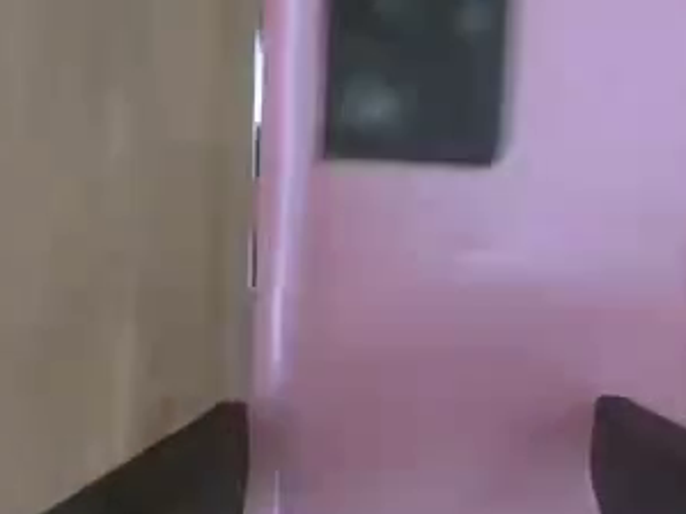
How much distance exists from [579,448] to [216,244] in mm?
62

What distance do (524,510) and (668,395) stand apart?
0.03 metres

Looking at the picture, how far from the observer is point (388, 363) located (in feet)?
0.34

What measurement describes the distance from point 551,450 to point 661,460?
0.074 ft

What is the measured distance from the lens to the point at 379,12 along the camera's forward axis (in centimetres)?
10.2

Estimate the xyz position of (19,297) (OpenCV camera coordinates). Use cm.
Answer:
(-4.9, 0.6, 11.2)

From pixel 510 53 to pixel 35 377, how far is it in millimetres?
84

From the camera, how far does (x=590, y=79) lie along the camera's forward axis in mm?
105

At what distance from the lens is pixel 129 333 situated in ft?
0.37

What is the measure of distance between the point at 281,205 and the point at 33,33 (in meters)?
0.05

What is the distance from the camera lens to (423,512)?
4.14 inches

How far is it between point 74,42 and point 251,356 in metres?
0.05

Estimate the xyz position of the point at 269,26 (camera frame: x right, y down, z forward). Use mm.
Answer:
(-10, -32, 105)

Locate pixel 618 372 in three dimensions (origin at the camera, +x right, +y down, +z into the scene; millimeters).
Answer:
(39, 17, 105)

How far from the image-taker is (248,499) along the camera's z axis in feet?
0.34

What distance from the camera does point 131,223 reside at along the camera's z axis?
114 millimetres

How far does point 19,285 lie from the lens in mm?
112

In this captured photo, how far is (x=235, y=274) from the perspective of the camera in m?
0.12

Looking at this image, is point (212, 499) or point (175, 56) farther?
point (175, 56)
